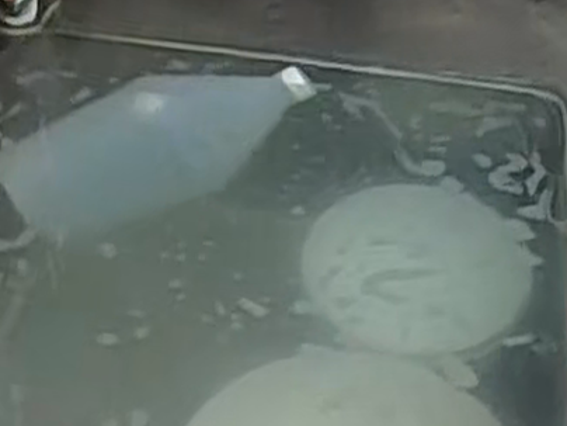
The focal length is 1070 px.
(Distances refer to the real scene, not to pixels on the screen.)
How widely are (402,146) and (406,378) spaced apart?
0.734 ft

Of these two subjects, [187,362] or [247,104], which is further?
[247,104]

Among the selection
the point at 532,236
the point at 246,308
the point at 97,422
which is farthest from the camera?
the point at 532,236

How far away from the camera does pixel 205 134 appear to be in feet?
2.874

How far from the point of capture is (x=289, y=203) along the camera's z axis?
0.798m

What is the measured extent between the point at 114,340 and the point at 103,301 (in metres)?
0.035

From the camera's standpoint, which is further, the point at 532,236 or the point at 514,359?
the point at 532,236

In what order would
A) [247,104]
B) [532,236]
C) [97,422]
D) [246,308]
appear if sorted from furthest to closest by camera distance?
[247,104] > [532,236] > [246,308] > [97,422]

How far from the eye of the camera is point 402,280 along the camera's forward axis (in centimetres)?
73.5

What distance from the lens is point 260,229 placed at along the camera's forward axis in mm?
770

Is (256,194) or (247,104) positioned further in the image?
(247,104)

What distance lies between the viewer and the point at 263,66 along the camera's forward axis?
0.933 metres

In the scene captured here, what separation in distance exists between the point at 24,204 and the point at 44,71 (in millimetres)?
169

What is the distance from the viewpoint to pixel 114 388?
658 mm

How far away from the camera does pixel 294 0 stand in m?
1.159

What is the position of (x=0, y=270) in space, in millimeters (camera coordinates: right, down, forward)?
(-192, 38, 737)

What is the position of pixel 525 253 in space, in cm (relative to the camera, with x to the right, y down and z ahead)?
(17.3, 2.9, 76.2)

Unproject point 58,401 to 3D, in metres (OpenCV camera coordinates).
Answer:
(-0.134, 0.111, 0.652)

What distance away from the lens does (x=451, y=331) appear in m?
0.720

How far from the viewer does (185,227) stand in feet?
2.554

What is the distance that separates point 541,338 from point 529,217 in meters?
0.128

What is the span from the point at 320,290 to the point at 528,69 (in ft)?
1.113

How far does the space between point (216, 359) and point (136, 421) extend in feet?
0.238
